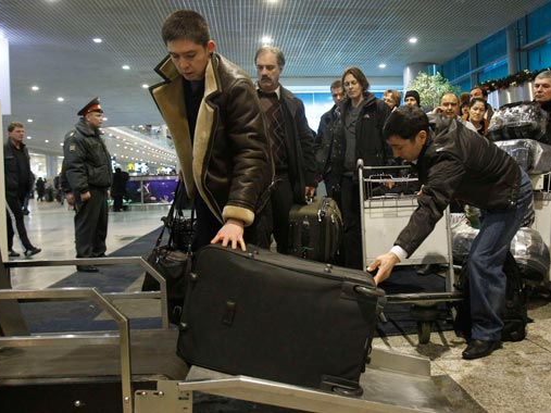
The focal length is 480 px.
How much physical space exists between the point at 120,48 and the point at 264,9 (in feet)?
14.3

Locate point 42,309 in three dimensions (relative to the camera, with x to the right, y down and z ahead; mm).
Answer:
(-2026, 895, 4209)

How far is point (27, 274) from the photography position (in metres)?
5.89

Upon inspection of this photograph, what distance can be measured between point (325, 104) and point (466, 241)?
40.1 feet

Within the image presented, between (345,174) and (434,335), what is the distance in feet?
5.19

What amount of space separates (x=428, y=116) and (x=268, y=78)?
1168 millimetres

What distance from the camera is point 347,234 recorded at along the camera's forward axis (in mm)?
4141

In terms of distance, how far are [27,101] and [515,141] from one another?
19.6 metres

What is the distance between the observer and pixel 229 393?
1.47 m

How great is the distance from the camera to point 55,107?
2058cm

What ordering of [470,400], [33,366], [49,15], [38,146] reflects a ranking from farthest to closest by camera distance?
[38,146] > [49,15] > [470,400] > [33,366]

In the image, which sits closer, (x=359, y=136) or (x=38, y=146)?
(x=359, y=136)

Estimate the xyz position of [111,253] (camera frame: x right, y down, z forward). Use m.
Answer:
(-2.41, 0.69, 7.08)

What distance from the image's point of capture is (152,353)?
2.04 m

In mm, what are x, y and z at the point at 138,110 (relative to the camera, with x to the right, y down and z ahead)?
(-6130, -4306, 21634)

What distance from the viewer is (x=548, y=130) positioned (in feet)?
14.0

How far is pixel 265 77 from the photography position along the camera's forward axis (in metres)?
3.27

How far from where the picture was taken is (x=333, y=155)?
4.37 metres

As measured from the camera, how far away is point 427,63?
14.2m

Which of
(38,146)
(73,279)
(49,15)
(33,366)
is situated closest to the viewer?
(33,366)

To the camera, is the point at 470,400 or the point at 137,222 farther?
the point at 137,222

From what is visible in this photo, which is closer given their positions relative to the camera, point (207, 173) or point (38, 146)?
point (207, 173)

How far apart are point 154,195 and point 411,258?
16925mm
